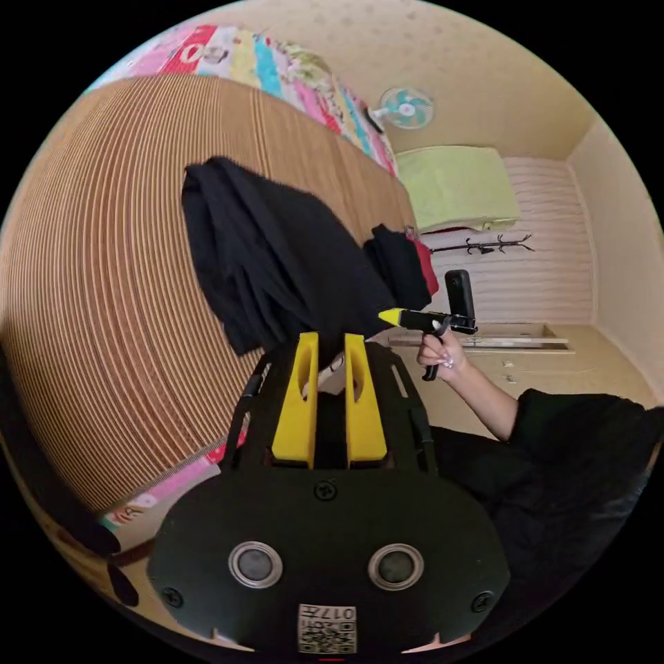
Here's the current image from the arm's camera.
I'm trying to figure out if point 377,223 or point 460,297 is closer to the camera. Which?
point 460,297
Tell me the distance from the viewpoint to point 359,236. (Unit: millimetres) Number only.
557
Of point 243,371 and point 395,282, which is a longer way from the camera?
point 395,282
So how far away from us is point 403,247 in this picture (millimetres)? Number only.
590
